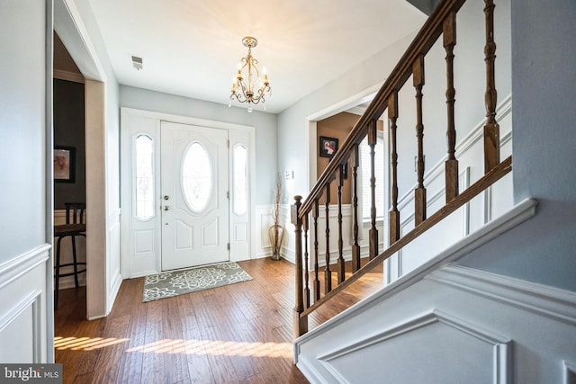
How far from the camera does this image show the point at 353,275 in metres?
1.26

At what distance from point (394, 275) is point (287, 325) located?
105cm

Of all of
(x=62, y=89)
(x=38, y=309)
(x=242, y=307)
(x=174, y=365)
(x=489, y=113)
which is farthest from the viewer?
(x=62, y=89)

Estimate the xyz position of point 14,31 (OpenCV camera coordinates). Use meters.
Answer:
(-1.04, -0.61, 0.91)

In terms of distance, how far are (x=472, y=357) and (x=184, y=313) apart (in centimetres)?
233

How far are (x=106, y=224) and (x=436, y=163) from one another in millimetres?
3026

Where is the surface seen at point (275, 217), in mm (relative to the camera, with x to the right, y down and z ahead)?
(-213, 442, 4188)

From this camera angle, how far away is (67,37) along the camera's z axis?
166 cm

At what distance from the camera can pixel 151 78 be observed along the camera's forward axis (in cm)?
301

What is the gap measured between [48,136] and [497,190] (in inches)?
99.3

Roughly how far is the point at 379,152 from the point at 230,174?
9.40 feet

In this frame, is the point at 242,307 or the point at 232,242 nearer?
the point at 242,307

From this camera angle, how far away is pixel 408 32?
2180 mm

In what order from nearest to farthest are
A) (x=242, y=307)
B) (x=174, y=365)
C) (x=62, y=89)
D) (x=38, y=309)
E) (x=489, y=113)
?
(x=489, y=113), (x=38, y=309), (x=174, y=365), (x=242, y=307), (x=62, y=89)

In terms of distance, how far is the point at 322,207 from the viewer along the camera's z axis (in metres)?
3.70

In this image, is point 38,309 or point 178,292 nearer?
point 38,309

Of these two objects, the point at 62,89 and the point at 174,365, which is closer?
the point at 174,365

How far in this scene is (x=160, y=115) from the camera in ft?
11.1

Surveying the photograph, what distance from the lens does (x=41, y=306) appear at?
111 cm

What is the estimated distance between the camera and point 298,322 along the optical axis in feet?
5.49

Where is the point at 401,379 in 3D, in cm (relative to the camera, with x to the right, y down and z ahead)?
(46, 75, 96)

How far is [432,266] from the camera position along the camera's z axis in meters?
0.81

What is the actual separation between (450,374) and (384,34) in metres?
2.54
